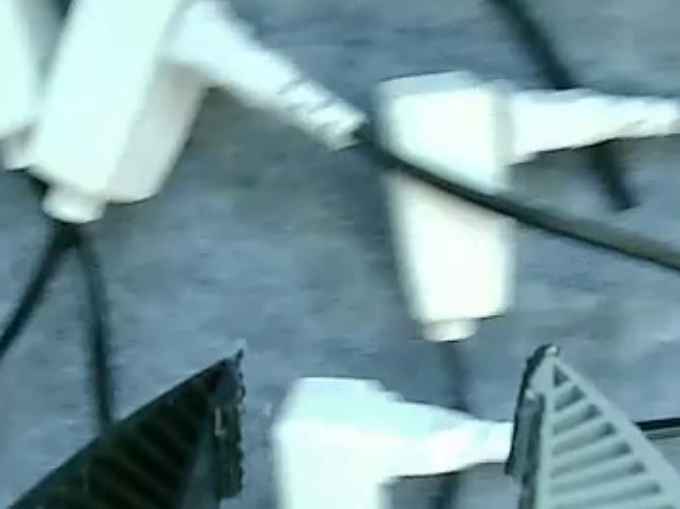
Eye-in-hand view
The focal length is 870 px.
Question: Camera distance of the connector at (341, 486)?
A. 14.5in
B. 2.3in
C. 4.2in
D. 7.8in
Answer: D. 7.8in

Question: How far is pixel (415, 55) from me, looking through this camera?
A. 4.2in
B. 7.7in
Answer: B. 7.7in

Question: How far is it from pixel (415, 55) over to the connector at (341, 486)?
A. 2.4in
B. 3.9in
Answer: B. 3.9in

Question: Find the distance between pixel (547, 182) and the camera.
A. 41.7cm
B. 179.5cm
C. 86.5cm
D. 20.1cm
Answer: D. 20.1cm

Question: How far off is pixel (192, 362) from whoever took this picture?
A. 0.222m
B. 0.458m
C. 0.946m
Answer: A. 0.222m

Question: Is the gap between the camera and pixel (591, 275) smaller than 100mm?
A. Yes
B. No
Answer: B. No

